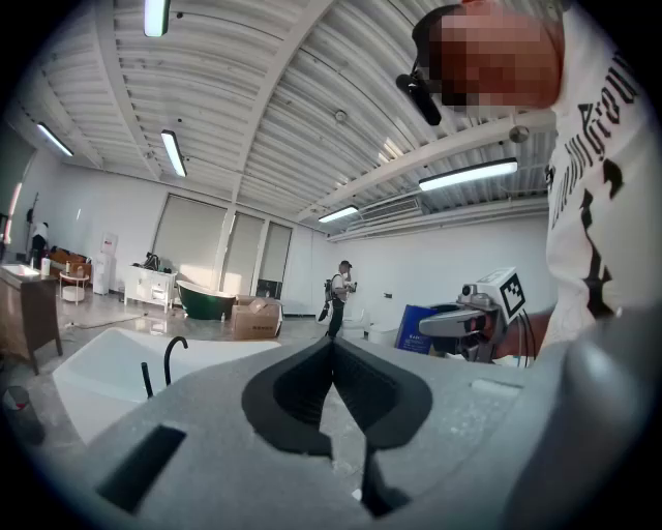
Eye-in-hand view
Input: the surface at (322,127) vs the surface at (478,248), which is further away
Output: The surface at (478,248)
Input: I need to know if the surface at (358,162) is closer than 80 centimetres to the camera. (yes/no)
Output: No
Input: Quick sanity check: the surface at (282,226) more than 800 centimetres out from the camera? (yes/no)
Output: No
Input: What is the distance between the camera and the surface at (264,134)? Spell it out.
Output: One hundred sixty-three centimetres
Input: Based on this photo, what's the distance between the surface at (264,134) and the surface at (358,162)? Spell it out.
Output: One hundred thirty-six centimetres
